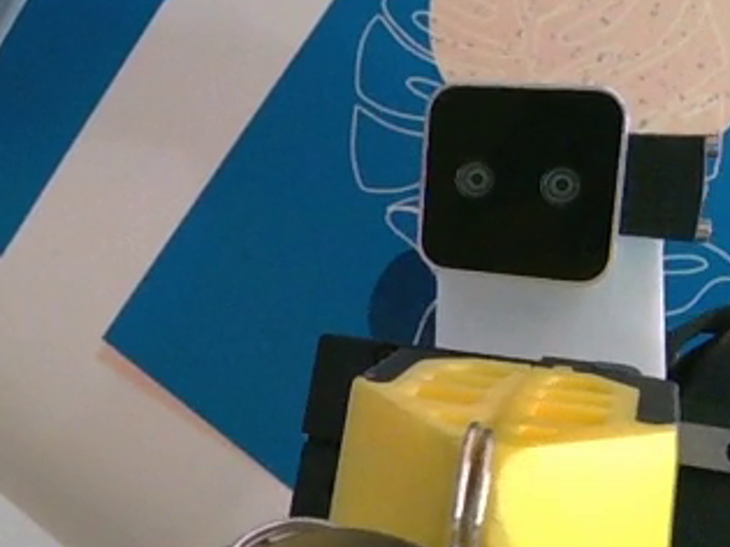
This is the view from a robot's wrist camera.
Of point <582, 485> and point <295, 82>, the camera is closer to point <582, 485>.
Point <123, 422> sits 74.0 centimeters from the camera.
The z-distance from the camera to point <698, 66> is 65.5 centimeters.
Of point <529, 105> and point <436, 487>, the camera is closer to point <436, 487>.
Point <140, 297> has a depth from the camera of 72.6 centimeters.
